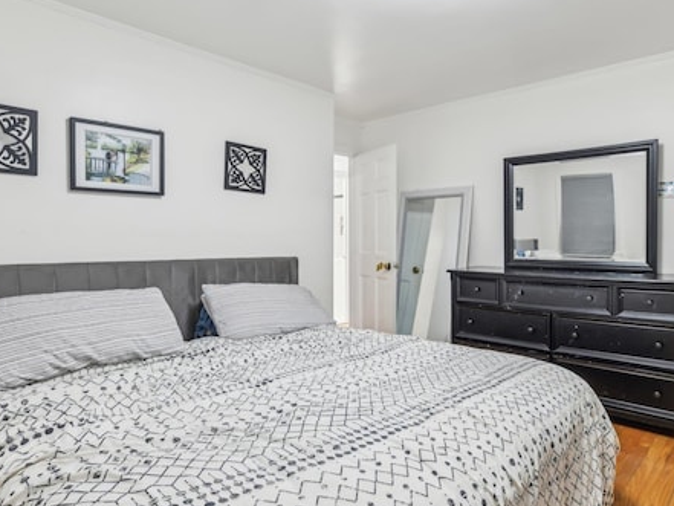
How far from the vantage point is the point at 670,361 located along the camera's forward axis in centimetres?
270

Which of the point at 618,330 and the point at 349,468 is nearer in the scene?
the point at 349,468

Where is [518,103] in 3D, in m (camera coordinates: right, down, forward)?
(1.45, -1.19, 3.79)

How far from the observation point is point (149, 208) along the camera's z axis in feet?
9.84

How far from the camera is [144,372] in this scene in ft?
6.51

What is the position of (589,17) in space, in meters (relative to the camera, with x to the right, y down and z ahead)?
(1.36, -1.27, 2.54)

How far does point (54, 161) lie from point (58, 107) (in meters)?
0.27

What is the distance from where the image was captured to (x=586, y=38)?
9.24 feet

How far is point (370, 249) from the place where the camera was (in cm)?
468

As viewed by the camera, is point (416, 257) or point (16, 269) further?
point (416, 257)

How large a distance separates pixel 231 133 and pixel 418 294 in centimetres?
218

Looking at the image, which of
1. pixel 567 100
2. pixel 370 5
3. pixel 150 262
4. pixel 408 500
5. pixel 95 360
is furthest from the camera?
pixel 567 100

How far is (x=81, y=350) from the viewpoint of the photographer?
80.5 inches

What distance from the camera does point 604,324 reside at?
9.61 ft

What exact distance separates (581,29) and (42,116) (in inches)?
116

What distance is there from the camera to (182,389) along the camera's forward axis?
5.90 feet

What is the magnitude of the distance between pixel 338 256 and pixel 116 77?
155 inches

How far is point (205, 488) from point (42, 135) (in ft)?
7.28

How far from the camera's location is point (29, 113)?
2.51 metres

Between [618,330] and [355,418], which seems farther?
[618,330]

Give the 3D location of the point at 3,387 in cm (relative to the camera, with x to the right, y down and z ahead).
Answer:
(-118, 48, 184)

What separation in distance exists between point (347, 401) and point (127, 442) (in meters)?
0.64

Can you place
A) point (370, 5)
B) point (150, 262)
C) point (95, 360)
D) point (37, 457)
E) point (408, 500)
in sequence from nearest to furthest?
point (408, 500)
point (37, 457)
point (95, 360)
point (370, 5)
point (150, 262)
